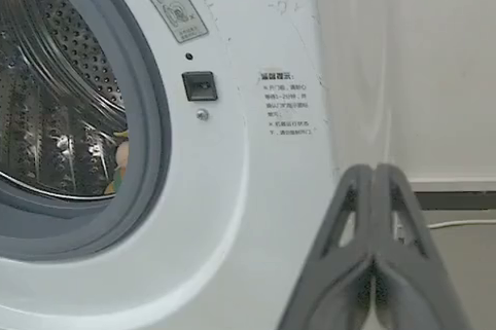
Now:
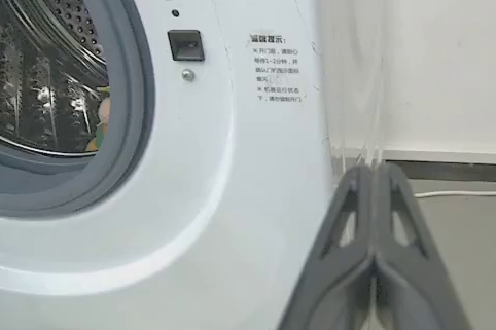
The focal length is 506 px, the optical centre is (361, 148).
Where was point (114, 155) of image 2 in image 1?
[133, 195]
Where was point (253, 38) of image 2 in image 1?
[263, 76]
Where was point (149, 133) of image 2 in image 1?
[166, 172]
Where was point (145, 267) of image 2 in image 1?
[164, 305]
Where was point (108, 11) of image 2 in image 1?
[126, 58]
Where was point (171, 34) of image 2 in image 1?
[185, 76]
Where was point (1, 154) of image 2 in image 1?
[23, 200]
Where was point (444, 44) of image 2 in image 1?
[448, 75]
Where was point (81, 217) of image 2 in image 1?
[102, 258]
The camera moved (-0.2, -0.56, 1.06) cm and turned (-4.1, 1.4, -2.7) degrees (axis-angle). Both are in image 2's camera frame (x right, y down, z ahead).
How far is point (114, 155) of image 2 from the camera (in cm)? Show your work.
Same point in image 1: (133, 195)
Lens distortion: small
Corrected for the turn = (133, 195) rotated by (4.1, -1.4, 2.7) degrees = (118, 148)
Disparity in y = 148 − 155 = -7 px, too small to triangulate
Depth ≈ 40.5 cm
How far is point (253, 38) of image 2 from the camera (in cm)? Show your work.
Same point in image 1: (263, 76)
Lens distortion: small
Corrected for the turn = (263, 76) rotated by (4.1, -1.4, 2.7) degrees = (253, 33)
Disparity in y = 33 − 38 = -5 px, too small to triangulate
Depth ≈ 31.8 cm
